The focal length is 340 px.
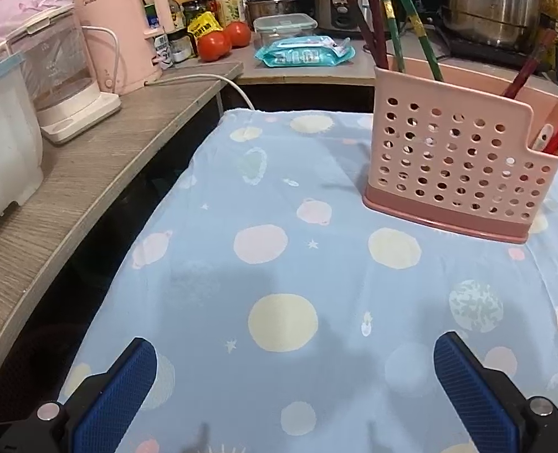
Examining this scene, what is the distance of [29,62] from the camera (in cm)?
46.1

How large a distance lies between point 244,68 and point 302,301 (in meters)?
0.57

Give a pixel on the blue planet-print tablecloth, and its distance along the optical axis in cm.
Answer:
[291, 266], 29.3 cm

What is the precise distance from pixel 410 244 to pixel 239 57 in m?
0.66

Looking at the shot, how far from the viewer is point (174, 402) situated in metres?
0.21

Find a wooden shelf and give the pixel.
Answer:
[31, 243]

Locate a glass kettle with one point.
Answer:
(56, 76)

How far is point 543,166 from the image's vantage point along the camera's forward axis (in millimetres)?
235

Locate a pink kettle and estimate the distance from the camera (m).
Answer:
[126, 26], 0.517 m

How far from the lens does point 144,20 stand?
1.800 ft

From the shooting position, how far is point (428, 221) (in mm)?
316

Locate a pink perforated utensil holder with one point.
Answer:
(455,160)

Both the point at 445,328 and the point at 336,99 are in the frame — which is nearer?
the point at 445,328

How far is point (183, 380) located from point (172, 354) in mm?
25

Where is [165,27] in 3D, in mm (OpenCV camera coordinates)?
(-220, -383, 551)

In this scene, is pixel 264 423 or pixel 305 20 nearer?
pixel 264 423

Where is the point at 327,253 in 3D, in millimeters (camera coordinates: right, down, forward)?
(43, 24, 300)

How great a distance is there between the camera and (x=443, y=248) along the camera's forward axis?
291 millimetres

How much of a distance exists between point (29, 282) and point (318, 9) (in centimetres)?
88.6

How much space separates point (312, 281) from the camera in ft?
0.92

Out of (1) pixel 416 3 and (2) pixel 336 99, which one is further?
(1) pixel 416 3

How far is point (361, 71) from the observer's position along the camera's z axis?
60.0 centimetres
